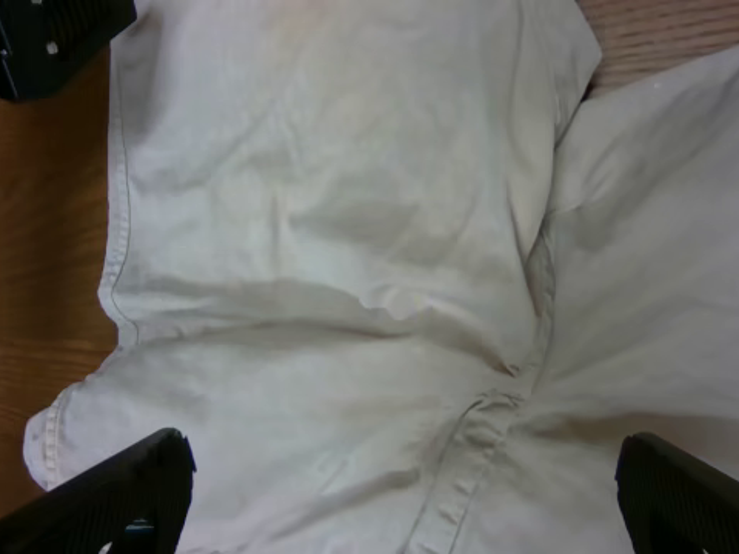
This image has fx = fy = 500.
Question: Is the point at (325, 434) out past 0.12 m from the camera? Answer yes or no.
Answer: Yes.

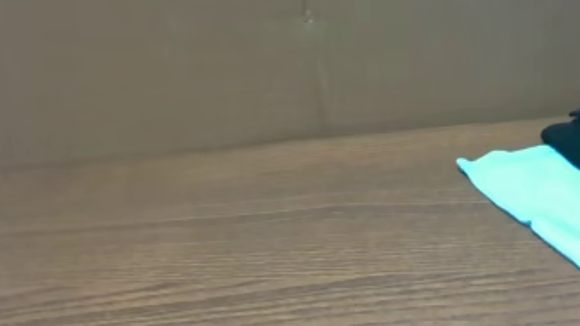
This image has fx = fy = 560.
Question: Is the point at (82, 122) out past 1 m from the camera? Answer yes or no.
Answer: No.

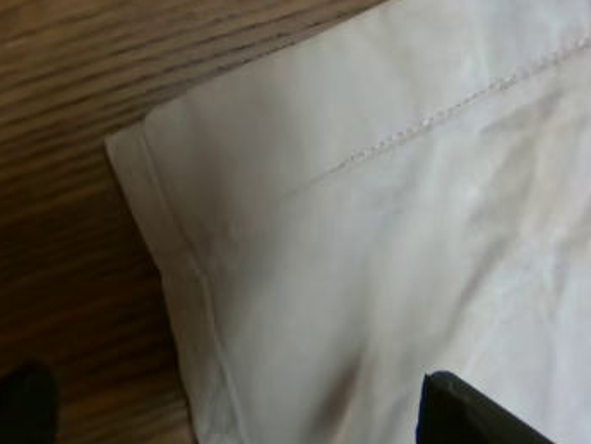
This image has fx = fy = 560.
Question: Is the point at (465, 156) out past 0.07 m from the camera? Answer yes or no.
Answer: Yes.

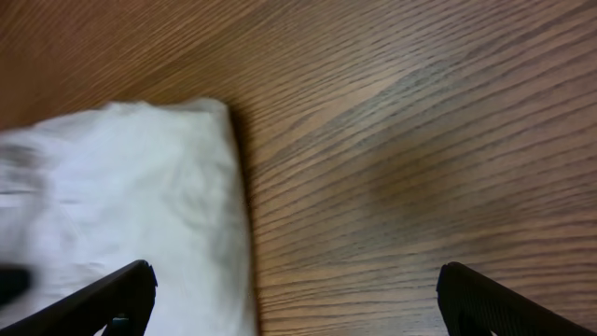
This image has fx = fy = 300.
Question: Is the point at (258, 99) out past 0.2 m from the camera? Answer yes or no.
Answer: Yes.

